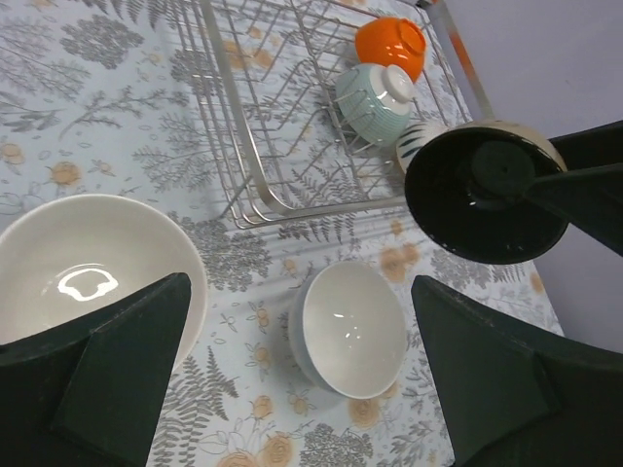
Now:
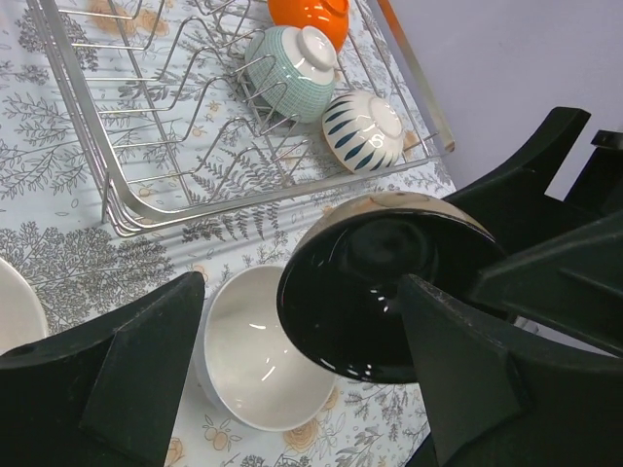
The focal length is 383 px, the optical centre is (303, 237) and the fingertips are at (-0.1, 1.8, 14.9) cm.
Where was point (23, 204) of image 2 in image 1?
[169, 197]
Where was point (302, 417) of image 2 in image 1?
[370, 392]
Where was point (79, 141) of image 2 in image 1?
[209, 151]
